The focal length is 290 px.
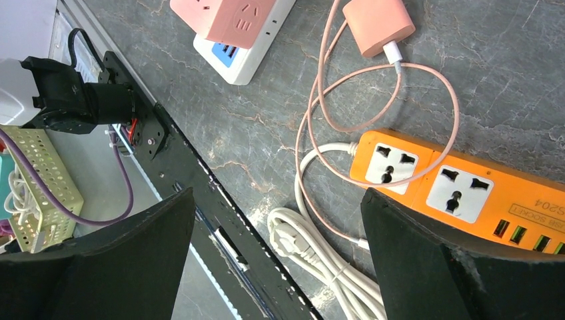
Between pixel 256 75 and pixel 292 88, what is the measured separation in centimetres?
5.1

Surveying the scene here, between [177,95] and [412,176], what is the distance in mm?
331

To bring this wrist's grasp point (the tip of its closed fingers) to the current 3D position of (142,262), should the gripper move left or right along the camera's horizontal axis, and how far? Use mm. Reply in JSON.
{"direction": "left", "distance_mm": 43}

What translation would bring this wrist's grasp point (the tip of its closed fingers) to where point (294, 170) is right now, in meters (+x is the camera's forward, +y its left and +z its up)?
(0.169, -0.016, 0.007)

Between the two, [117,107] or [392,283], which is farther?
[117,107]

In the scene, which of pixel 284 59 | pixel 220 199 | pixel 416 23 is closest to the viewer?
pixel 416 23

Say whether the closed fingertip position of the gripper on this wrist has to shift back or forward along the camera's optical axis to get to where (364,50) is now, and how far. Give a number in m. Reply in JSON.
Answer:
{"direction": "forward", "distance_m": 0.080}

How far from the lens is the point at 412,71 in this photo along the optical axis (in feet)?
0.776

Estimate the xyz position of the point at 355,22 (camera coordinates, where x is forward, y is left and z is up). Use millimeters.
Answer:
(229, -59, 111)

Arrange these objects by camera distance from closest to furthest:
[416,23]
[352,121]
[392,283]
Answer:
1. [392,283]
2. [416,23]
3. [352,121]

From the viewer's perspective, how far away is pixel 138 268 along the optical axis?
8.9 cm

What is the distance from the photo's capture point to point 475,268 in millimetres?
62

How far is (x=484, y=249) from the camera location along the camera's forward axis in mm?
71

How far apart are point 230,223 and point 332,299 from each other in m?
0.159

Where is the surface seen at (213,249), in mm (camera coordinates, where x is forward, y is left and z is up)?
(414, 97, -127)

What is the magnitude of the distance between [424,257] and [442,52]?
19.7 cm

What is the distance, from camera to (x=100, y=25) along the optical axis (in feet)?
1.631

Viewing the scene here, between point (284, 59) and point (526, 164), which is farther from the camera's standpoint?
point (284, 59)

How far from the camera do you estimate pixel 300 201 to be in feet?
1.026

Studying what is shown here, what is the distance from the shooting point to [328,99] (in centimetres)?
28.2

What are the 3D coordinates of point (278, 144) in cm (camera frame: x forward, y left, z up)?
(32.4, 0.3, 1.9)

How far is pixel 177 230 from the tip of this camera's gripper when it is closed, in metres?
0.052

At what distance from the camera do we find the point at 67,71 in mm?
371

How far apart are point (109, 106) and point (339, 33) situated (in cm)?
34.4

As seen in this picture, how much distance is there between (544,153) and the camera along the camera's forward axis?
19.8 cm

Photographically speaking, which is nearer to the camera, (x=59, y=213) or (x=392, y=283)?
(x=392, y=283)

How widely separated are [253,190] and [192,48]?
0.665 feet
